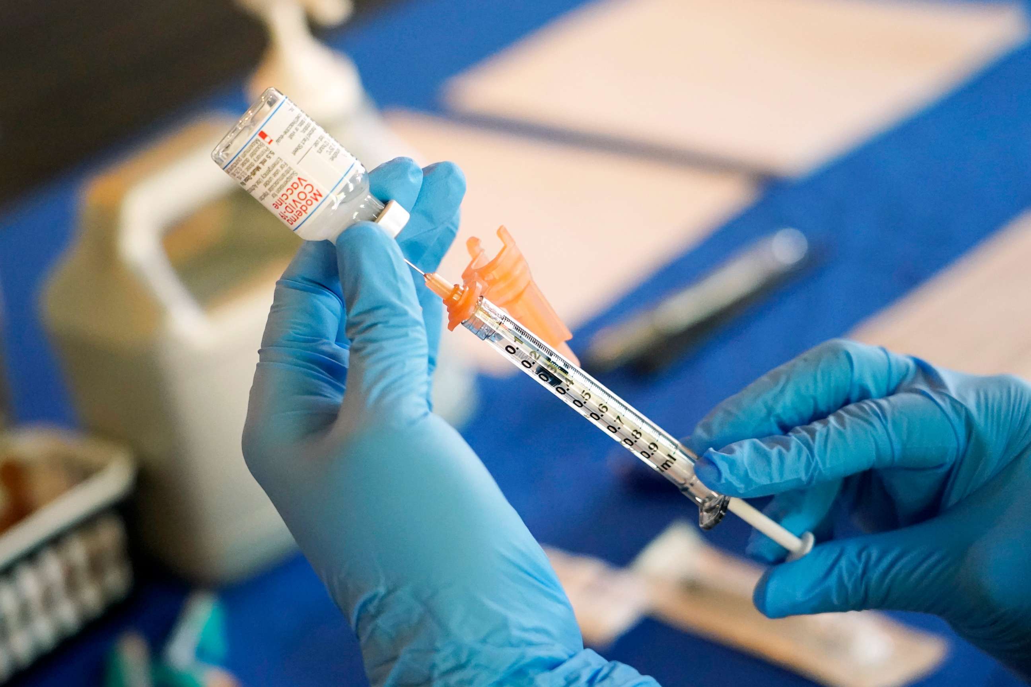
Operator: Measure longest side of the vaccine vial at (302, 171). In cm, please. Just the number.
Robot: 4.7
Operator: What's the actual width across the vaccine vial at (302, 171) in cm? Just the number.
Robot: 2.3
Operator: Give me a length estimate for the syringe at (606, 412). In cm, please. Just the number.
Robot: 13.1
